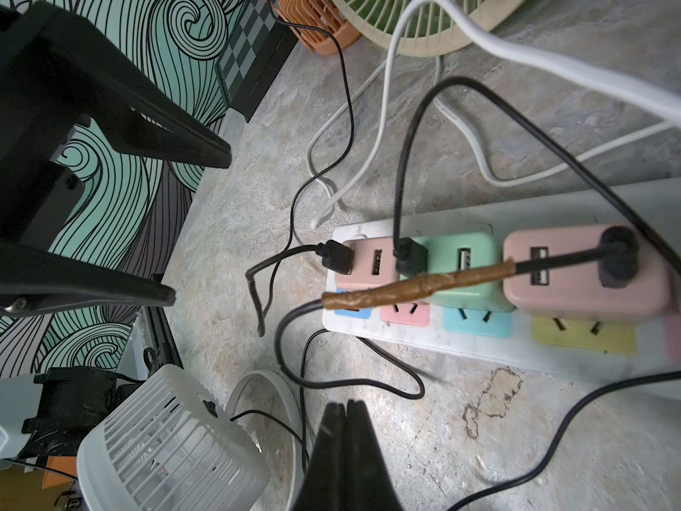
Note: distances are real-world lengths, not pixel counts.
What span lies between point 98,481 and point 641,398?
0.295 m

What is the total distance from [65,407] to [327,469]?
0.433 metres

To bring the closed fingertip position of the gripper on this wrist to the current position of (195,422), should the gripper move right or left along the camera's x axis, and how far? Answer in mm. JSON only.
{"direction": "left", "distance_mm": 106}

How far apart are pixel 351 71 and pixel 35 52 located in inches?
10.51

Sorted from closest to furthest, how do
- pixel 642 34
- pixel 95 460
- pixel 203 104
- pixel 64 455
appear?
pixel 642 34 < pixel 95 460 < pixel 64 455 < pixel 203 104

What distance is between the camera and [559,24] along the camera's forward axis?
18.3 cm

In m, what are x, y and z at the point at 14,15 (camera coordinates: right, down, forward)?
(-0.144, -0.098, 0.125)

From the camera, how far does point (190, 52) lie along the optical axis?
20.83 inches

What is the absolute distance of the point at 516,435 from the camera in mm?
155

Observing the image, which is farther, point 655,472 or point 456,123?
point 456,123

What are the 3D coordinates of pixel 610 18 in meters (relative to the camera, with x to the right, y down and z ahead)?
(0.158, -0.129, 0.165)

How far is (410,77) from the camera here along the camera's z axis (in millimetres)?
258

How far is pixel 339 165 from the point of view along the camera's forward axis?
29.7cm

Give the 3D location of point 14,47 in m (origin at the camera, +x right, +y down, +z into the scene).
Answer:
(-0.134, -0.079, 0.116)

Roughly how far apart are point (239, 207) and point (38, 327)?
50.2 cm

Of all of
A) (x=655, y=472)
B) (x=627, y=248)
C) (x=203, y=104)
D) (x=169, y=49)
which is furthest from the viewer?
(x=203, y=104)

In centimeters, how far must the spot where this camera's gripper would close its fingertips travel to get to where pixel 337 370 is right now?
15.3

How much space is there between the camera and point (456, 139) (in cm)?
21.4

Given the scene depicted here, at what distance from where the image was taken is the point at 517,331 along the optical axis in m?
0.137

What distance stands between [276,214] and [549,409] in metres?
0.306

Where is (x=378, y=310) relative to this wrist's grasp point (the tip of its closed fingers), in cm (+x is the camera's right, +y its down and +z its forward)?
(2.5, -1.5, 9.6)

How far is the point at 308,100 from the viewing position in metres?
0.365

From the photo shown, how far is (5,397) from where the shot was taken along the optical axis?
12.04 inches

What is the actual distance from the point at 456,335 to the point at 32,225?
0.226m

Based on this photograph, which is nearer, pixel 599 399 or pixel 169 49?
pixel 599 399

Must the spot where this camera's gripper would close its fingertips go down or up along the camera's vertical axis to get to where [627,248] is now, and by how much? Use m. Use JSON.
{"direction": "up", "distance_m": 0.051}

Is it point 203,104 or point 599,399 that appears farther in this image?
point 203,104
